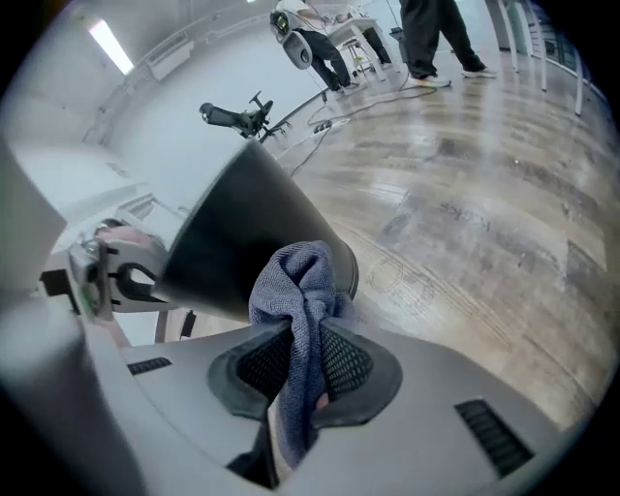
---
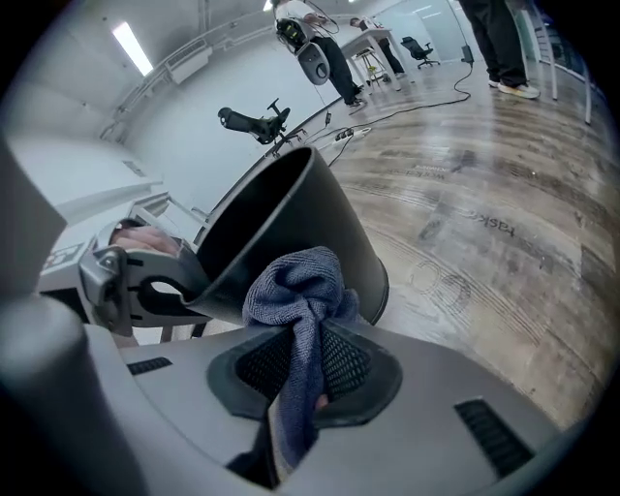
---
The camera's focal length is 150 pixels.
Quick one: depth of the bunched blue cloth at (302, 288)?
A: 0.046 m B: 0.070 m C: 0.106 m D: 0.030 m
C
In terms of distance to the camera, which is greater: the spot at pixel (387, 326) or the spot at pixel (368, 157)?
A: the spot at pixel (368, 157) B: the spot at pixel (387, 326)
A
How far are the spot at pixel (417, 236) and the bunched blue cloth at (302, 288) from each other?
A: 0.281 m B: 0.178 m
A
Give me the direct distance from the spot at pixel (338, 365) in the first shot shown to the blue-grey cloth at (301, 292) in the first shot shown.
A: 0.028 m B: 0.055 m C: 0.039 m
B
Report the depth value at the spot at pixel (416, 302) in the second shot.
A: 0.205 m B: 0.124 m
A
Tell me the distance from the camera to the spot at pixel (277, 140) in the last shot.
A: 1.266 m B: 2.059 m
B
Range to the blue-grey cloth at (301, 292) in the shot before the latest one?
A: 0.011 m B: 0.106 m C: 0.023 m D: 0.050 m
B
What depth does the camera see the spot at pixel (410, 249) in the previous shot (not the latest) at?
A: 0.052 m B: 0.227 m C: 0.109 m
B
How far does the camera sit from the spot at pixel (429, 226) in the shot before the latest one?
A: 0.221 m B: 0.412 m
A
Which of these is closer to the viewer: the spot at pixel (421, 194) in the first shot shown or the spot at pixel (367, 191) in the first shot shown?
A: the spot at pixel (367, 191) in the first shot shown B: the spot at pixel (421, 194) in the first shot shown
B
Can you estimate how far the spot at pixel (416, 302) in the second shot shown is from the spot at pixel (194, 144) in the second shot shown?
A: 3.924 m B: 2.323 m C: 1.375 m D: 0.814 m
A
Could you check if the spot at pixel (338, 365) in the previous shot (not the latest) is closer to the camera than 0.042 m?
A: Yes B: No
B
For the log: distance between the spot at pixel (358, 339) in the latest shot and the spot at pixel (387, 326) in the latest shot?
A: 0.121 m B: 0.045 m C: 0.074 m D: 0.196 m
D
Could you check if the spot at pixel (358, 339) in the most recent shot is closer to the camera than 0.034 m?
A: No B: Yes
A
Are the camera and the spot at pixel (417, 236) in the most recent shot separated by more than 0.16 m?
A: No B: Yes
B
